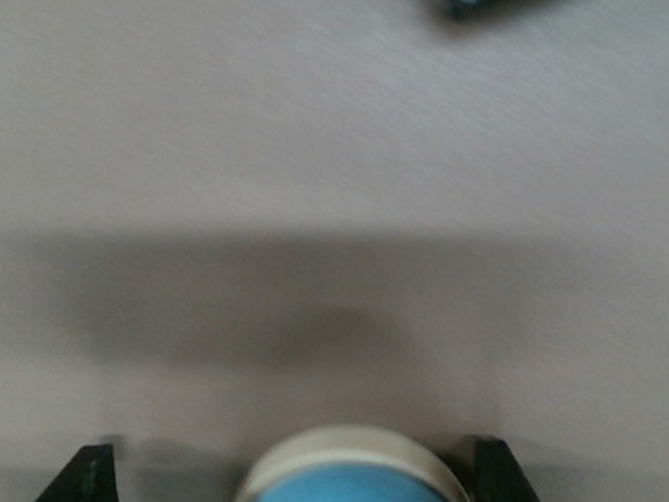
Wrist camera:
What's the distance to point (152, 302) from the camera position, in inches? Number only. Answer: 5.8
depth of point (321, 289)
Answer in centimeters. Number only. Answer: 14.5
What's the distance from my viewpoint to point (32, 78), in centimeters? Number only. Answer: 14.2
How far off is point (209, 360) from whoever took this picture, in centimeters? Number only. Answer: 14.9
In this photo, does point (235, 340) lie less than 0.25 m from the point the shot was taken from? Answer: Yes.
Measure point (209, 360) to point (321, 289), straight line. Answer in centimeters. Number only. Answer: 3.3
